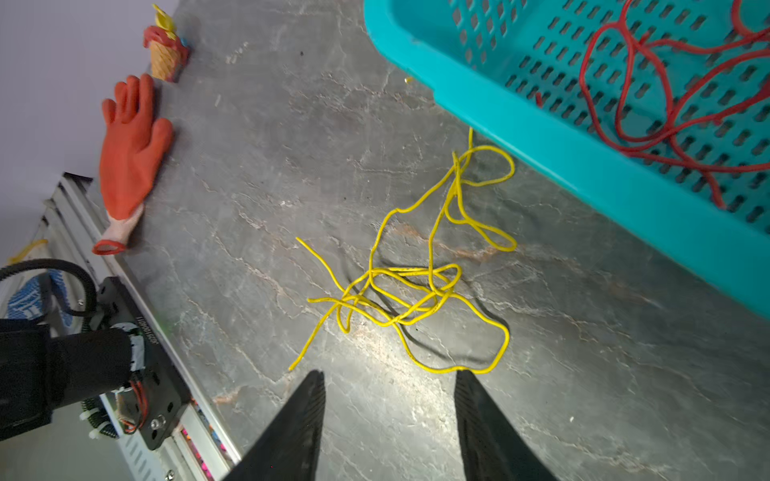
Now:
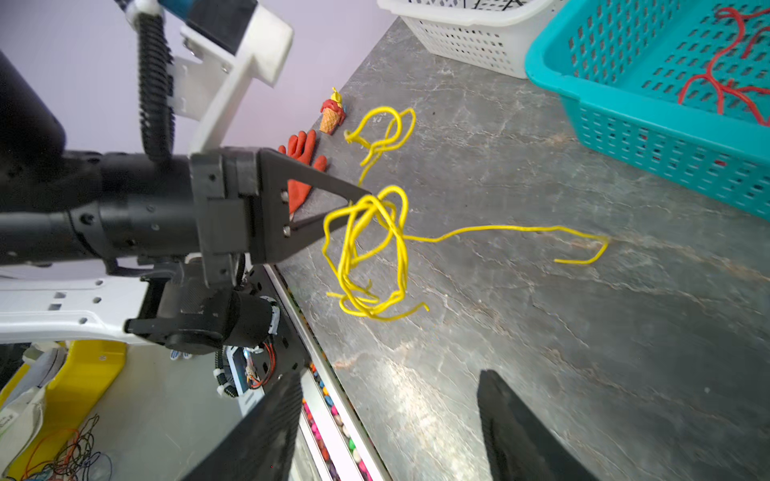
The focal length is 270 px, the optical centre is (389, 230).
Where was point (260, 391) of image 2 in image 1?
[138, 434]
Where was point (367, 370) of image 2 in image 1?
[250, 406]
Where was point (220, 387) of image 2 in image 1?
[94, 431]
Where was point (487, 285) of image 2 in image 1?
[369, 304]
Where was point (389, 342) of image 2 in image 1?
[270, 373]
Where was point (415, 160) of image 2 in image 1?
[283, 128]
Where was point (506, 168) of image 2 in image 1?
[389, 145]
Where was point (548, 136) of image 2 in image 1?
hidden
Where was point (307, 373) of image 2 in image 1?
[187, 410]
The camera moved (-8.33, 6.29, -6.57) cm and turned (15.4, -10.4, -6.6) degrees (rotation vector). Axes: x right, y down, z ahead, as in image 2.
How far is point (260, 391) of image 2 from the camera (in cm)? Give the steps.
In image 1: (138, 434)
Lens distortion: small, but non-square pixels can throw off triangulation
Depth by eye ~ 35.0 cm
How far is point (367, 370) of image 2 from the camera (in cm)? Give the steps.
In image 1: (250, 406)
Lens distortion: small, but non-square pixels can throw off triangulation
Depth by eye ~ 29.1 cm
